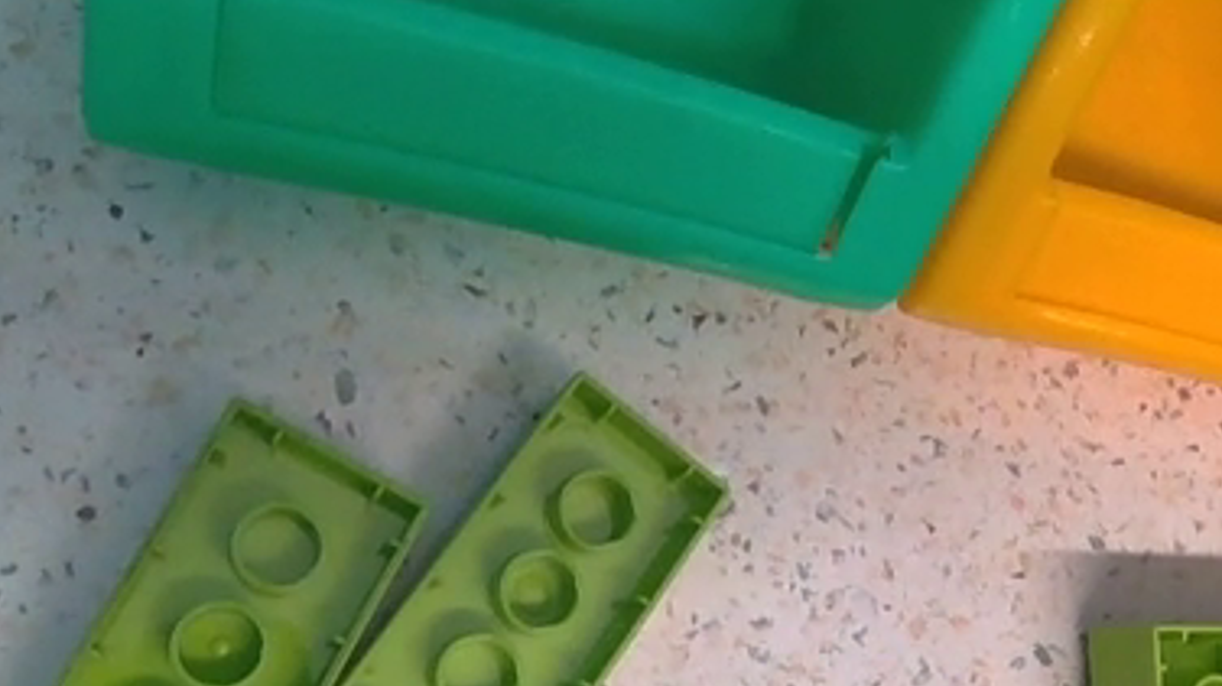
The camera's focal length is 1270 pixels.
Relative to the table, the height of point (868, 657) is 0.0 cm.
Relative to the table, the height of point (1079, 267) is 4.0 cm.
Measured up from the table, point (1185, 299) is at 4.0 cm.
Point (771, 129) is 4.6 cm above the table.
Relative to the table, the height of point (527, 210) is 2.8 cm.
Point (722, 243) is 3.0 cm above the table.
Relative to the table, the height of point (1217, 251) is 4.7 cm.
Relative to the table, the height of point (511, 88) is 4.3 cm.
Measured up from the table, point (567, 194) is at 3.2 cm.
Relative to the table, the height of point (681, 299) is 0.0 cm.
